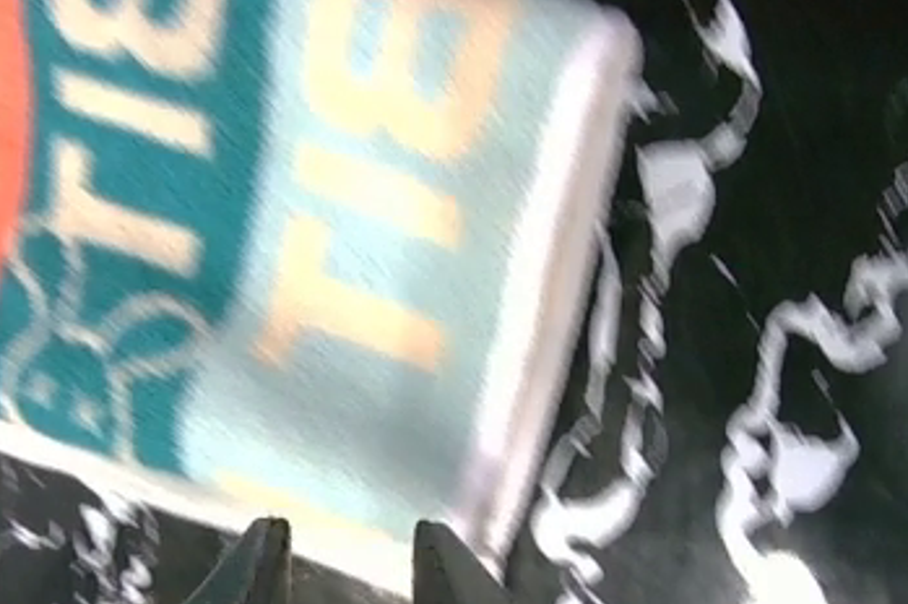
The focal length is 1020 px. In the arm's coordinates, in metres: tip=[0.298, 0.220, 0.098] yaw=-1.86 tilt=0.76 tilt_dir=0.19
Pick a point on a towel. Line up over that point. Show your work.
Towel: at (199, 209)
Where the gripper would land: (490, 440)
Error right in the picture ≈ -0.065 m
Error up in the picture ≈ 0.047 m
Picture right, in the arm's axes = (cos(yaw), sin(yaw)) = (cos(-1.86), sin(-1.86)) = (-0.285, -0.958)
Picture up, in the arm's axes = (-sin(yaw), cos(yaw)) = (0.958, -0.285)
Move = error right * picture right + error up * picture up = -0.065 * (-0.285, -0.958) + 0.047 * (0.958, -0.285) = (0.064, 0.049) m
Goal = tip + move = (0.298, 0.220) + (0.064, 0.049) = (0.362, 0.269) m
Length of the move = sqrt(0.064^2 + 0.049^2) = 0.081 m
Lined up before moving (within 0.02 m)? 0.081 >= 0.02, so no
